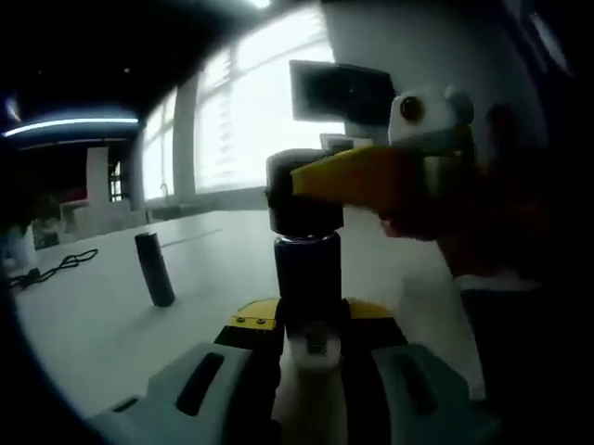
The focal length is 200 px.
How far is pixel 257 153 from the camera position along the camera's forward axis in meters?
1.586

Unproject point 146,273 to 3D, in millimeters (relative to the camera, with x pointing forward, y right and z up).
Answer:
(150, -164, -63)

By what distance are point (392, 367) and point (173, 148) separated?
3085 millimetres

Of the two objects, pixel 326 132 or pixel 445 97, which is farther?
pixel 326 132

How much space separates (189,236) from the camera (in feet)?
1.701

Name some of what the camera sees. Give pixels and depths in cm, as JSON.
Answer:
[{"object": "bottle", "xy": [307, 278], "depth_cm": 9.0}]

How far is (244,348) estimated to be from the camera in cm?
6.2

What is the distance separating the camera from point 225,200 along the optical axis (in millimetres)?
1842

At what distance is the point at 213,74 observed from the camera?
1773 millimetres

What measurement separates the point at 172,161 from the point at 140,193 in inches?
70.59

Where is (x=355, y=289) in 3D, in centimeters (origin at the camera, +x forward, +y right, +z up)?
(19.4, 5.7, -8.2)

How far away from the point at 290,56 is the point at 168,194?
2466 mm

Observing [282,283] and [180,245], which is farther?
[180,245]

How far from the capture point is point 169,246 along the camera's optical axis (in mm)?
415

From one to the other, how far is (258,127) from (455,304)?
5.669ft

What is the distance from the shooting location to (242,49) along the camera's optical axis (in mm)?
1536

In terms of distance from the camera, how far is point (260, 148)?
61.60 inches
